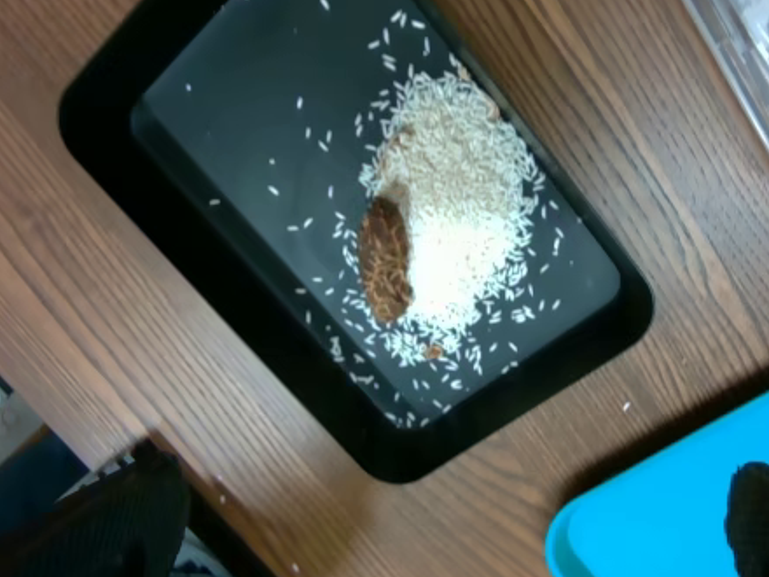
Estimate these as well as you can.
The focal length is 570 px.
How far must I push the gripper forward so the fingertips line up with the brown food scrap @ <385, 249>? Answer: ~0.199 meters.
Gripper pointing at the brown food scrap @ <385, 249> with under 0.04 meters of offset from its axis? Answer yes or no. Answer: No.
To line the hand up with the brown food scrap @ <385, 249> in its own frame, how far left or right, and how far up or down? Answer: 0.038 meters left; 0.040 meters down.
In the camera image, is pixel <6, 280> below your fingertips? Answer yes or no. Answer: No.
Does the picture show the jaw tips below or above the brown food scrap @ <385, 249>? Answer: Below.
